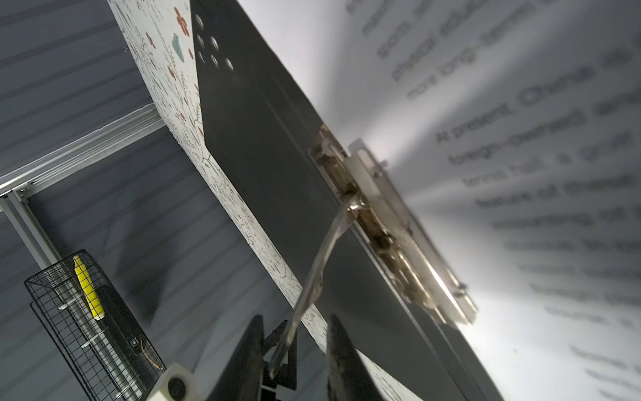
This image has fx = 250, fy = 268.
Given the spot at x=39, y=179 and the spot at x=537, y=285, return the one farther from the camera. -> That would be the spot at x=39, y=179.
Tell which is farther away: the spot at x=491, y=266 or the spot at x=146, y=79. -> It would be the spot at x=146, y=79.
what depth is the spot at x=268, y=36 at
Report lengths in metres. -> It's 0.10 m away.
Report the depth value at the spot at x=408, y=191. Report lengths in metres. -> Around 0.09 m.
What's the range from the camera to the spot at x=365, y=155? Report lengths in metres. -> It's 0.10 m away.
